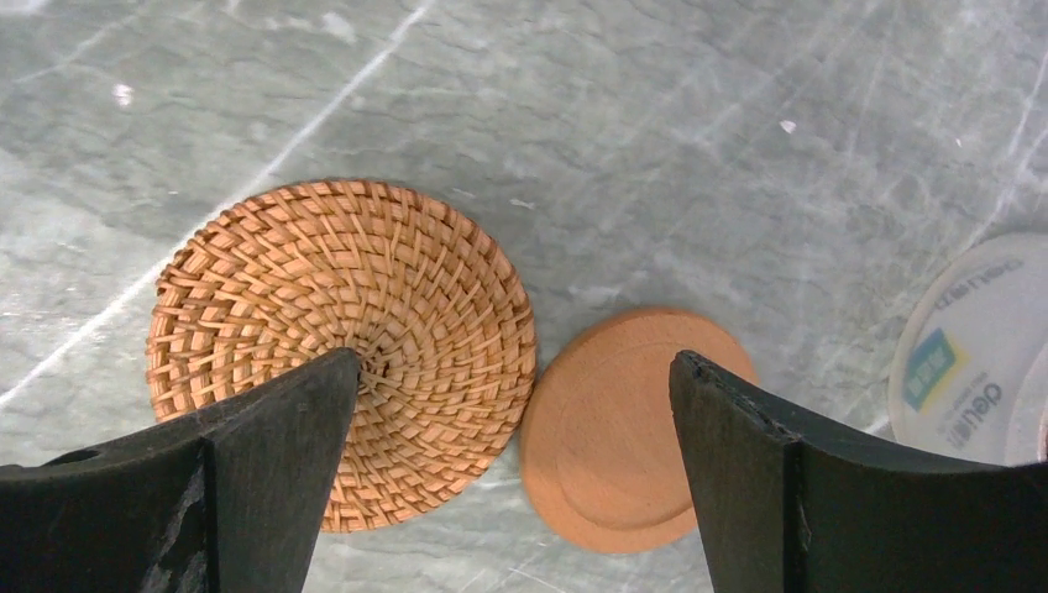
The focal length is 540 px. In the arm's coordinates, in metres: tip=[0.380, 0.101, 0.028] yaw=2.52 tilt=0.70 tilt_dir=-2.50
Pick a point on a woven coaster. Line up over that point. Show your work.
Woven coaster: at (336, 264)
Going straight down, the gripper lands at: (504, 348)
Offset right in the picture: about -0.046 m
Offset up in the picture: about 0.028 m
Picture right, in the arm's axes = (cos(yaw), sin(yaw)) = (cos(2.52), sin(2.52)) = (-0.813, 0.582)
Picture up, in the arm's axes = (-sin(yaw), cos(yaw)) = (-0.582, -0.813)
Move = offset right * picture right + offset up * picture up = -0.046 * (-0.813, 0.582) + 0.028 * (-0.582, -0.813) = (0.021, -0.050) m
Target = tip + move = (0.380, 0.101) + (0.021, -0.050) = (0.401, 0.051) m
Distance to move = sqrt(0.021^2 + (-0.050)^2) = 0.054 m
Lined up to begin with (within 0.02 m)? 0.054 >= 0.02, so no
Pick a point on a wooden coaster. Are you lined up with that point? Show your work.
Wooden coaster: at (602, 466)
Going straight down, the gripper lands at: (504, 348)
Offset right in the picture: about 0.035 m
Offset up in the picture: about -0.047 m
Picture right, in the arm's axes = (cos(yaw), sin(yaw)) = (cos(2.52), sin(2.52)) = (-0.813, 0.582)
Picture up, in the arm's axes = (-sin(yaw), cos(yaw)) = (-0.582, -0.813)
Move = offset right * picture right + offset up * picture up = 0.035 * (-0.813, 0.582) + (-0.047) * (-0.582, -0.813) = (-0.001, 0.059) m
Target = tip + move = (0.380, 0.101) + (-0.001, 0.059) = (0.379, 0.160) m
Distance to move = sqrt((-0.001)^2 + 0.059^2) = 0.059 m
Lined up (within 0.02 m)? 0.059 >= 0.02, so no
